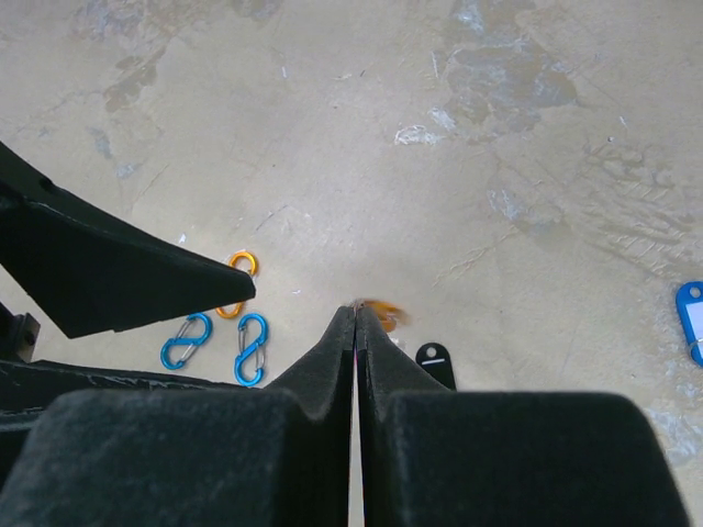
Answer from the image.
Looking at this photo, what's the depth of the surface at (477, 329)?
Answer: Approximately 0.271 metres.
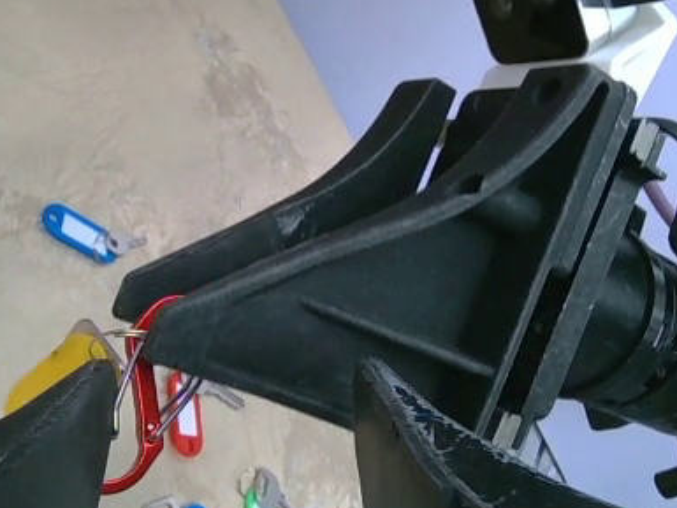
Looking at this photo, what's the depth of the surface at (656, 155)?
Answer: Approximately 0.177 metres.
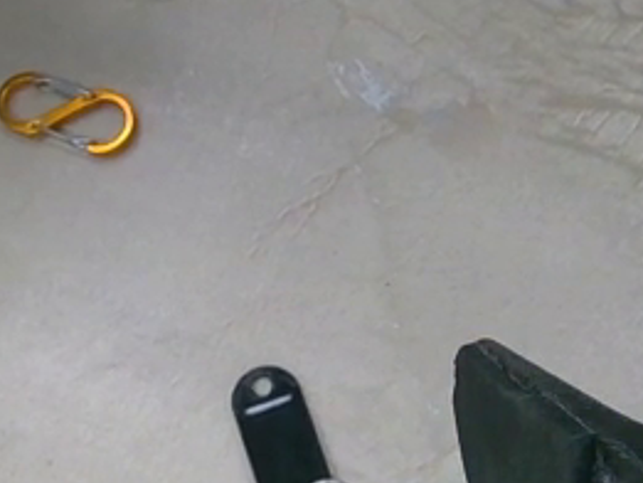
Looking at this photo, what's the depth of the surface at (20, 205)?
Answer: Approximately 0.322 metres.
